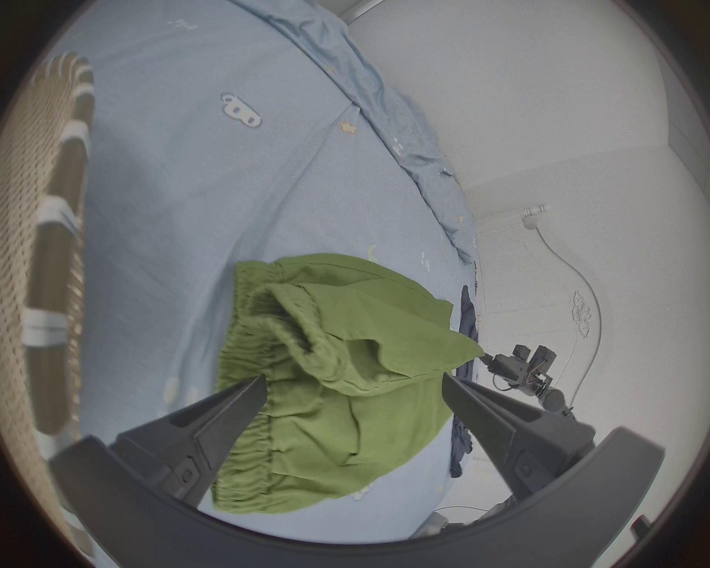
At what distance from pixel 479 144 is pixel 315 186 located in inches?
63.65

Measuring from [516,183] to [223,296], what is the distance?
185.8 cm

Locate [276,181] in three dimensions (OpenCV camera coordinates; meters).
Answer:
(-0.072, -0.095, 0.157)

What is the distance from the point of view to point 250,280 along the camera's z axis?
0.118 meters

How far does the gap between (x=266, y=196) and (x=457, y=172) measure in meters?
1.726

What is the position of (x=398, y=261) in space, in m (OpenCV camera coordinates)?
(0.072, -0.038, 0.309)

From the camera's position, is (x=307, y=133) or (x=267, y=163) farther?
(x=307, y=133)

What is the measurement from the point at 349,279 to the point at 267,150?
0.156 metres

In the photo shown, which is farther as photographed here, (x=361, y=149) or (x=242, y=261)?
(x=361, y=149)

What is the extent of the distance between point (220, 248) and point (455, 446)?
28.75 inches

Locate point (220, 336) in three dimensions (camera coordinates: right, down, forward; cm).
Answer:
(-8.8, 3.4, 10.7)

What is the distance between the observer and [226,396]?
0.062 m

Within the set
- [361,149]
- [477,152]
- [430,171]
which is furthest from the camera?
[477,152]

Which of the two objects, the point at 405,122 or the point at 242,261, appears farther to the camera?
the point at 405,122

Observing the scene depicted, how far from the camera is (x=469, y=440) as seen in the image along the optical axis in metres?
0.531

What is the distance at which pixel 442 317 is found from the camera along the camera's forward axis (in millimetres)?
413

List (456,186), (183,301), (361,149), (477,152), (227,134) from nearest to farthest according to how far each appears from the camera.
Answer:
(183,301)
(227,134)
(361,149)
(456,186)
(477,152)

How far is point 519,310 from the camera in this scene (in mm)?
790

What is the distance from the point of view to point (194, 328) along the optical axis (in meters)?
0.095

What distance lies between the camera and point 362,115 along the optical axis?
327 mm

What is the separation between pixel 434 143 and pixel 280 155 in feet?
1.953

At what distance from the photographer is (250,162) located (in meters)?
0.138

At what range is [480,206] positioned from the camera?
1280mm
